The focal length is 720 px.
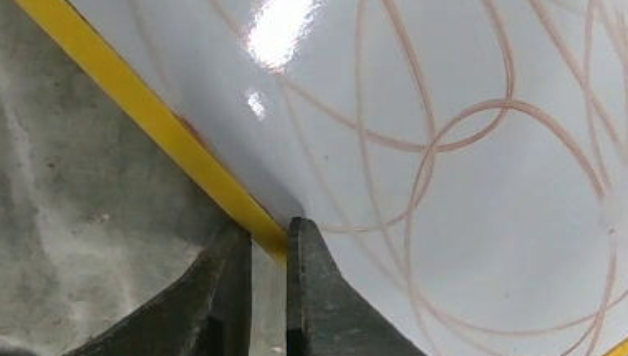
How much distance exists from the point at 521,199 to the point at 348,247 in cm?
4.3

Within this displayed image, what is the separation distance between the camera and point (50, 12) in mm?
116

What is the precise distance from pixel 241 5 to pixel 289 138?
29 millimetres

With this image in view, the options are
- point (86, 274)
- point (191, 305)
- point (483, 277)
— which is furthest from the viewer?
point (483, 277)

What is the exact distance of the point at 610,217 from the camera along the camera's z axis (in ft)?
0.596

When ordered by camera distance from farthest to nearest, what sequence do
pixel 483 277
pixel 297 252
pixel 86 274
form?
pixel 483 277 → pixel 86 274 → pixel 297 252

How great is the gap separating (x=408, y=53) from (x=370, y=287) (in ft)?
0.192

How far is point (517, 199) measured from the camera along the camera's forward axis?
16.9cm

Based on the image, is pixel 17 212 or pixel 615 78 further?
pixel 615 78

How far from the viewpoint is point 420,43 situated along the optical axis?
14.0 cm

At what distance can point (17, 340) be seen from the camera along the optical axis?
0.149 metres

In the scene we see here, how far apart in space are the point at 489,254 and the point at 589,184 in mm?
29

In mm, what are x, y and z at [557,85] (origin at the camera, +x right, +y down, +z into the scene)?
(53, -20, 155)

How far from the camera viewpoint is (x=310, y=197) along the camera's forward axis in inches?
5.94

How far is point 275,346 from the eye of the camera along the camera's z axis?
0.083m

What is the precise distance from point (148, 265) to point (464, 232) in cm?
7.3

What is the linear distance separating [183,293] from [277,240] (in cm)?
3.0

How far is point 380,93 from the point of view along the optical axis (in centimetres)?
14.3

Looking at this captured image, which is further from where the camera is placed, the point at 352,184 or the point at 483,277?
the point at 483,277

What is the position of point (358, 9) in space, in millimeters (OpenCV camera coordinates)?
(8, -31, 132)

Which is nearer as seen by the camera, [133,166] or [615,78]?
[133,166]

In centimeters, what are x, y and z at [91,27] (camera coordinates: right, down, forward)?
(-3.8, -2.6, 12.0)

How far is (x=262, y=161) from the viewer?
0.469 ft
